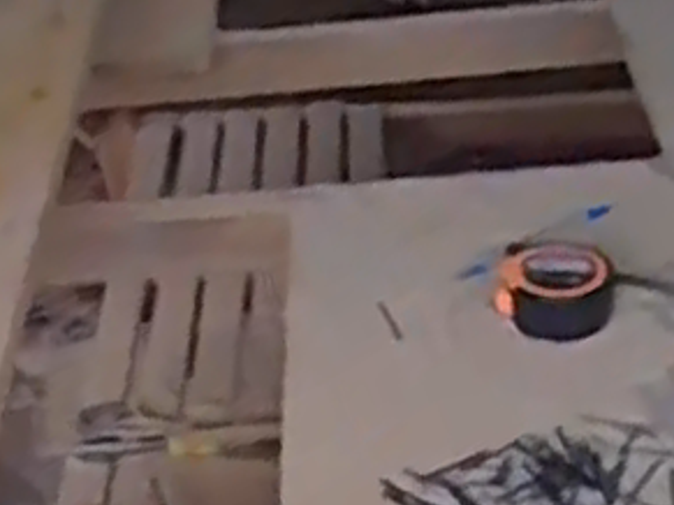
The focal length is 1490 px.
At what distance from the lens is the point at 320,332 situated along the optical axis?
3.413 ft

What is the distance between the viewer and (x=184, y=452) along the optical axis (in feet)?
4.725

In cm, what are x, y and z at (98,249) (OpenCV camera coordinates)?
(-28.0, -0.4, 173.8)

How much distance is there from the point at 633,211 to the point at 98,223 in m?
0.787

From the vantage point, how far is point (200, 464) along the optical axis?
1.411 m

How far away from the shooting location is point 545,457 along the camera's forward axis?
36.23 inches

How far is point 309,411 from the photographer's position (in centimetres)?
96.8

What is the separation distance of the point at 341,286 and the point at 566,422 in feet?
0.685

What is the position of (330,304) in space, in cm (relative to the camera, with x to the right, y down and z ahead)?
(-0.5, 3.7, 106.8)

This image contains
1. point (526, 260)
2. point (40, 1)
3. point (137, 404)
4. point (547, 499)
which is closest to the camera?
point (547, 499)

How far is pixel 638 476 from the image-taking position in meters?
0.896

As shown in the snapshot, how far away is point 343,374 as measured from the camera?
995mm

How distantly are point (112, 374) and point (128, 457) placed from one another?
0.715 feet

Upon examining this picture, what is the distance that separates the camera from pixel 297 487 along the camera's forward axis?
0.918 metres

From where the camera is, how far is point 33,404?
2210 mm

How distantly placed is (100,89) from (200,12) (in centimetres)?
16.0

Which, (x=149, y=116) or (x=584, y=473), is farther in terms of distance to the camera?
(x=149, y=116)

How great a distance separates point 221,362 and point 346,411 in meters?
0.648

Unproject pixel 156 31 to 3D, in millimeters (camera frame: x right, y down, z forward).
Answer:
(-177, -217, 1457)

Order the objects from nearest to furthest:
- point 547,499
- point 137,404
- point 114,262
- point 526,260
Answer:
point 547,499 < point 526,260 < point 137,404 < point 114,262

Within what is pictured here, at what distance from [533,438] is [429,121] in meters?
1.086

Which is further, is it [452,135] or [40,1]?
[452,135]
